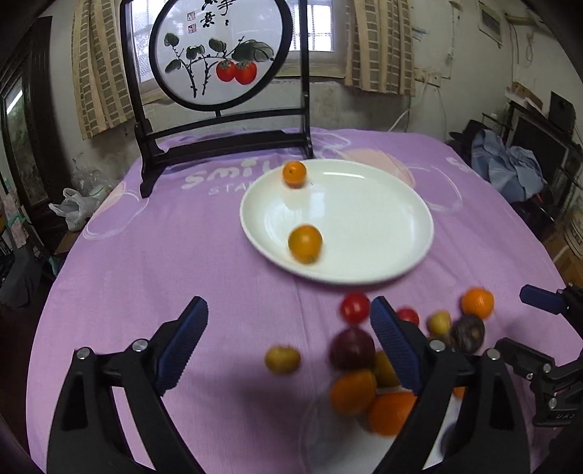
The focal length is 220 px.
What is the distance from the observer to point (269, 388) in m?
0.157

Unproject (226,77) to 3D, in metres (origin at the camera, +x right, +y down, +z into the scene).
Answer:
(-0.110, -0.288, 0.310)

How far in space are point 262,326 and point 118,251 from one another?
0.247 meters

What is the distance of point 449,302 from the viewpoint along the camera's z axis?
201 mm

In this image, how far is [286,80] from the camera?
81.8 cm

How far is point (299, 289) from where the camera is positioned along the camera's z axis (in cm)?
22.7

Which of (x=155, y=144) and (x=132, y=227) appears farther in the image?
(x=155, y=144)

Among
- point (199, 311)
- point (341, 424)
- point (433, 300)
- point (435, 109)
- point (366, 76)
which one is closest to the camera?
point (199, 311)

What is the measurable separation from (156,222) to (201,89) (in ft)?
0.863

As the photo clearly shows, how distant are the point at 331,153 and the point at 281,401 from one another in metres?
0.441

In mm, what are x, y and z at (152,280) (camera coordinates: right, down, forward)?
(-166, 49, 235)

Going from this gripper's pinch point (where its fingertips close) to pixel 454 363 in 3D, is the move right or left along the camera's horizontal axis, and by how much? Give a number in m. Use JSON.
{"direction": "right", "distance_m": 0.060}

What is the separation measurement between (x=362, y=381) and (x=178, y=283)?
0.213 metres

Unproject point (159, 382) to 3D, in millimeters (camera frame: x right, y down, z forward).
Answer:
(-44, 49, 56)

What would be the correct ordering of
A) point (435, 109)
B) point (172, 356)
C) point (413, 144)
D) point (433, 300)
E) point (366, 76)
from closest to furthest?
point (172, 356)
point (433, 300)
point (413, 144)
point (366, 76)
point (435, 109)

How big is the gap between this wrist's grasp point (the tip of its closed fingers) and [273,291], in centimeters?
9.9

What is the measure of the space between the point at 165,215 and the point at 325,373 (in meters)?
0.317

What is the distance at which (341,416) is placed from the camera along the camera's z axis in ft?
0.447

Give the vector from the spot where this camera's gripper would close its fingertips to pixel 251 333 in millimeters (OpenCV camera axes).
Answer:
(-34, 52, 64)

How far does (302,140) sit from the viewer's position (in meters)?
0.415

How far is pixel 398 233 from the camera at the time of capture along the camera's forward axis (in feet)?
0.892

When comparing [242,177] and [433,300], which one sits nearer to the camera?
[433,300]

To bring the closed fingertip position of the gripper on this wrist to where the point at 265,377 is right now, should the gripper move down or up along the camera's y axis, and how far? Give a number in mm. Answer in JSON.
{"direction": "down", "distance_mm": 82}

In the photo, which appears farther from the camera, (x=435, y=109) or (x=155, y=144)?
(x=435, y=109)

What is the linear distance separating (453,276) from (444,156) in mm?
385

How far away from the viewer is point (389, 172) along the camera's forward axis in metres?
0.378

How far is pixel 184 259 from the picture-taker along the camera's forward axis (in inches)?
10.18
